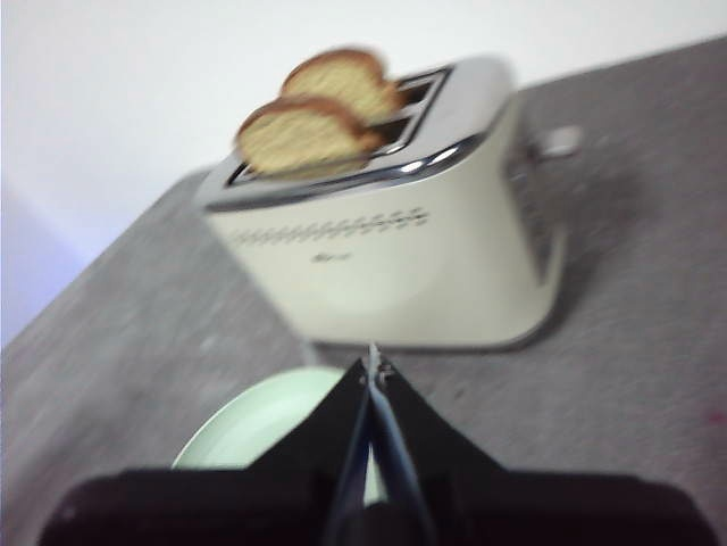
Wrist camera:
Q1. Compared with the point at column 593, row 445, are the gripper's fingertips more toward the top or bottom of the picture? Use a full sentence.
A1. The gripper's fingertips are closer to the top edge than the point at column 593, row 445.

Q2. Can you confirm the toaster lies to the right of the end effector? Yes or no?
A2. Yes

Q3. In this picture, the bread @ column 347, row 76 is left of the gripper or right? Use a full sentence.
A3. Compared with the jaws, the bread @ column 347, row 76 is off to the left.

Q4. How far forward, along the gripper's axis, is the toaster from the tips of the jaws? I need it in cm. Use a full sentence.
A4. To be level with the toaster, the gripper must still advance 19.5 centimeters.

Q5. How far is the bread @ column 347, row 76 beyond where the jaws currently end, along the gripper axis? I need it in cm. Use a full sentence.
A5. The remaining forward travel before the fingers are even with the bread @ column 347, row 76 is 28.7 centimeters.

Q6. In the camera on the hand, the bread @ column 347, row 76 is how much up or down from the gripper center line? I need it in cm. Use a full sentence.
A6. The TCP, moving up or down in the tool frame to center on the bread @ column 347, row 76, needs to go 6.9 centimeters up.

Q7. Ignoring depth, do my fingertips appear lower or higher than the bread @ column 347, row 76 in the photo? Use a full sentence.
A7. The fingertips are lower in the photo.

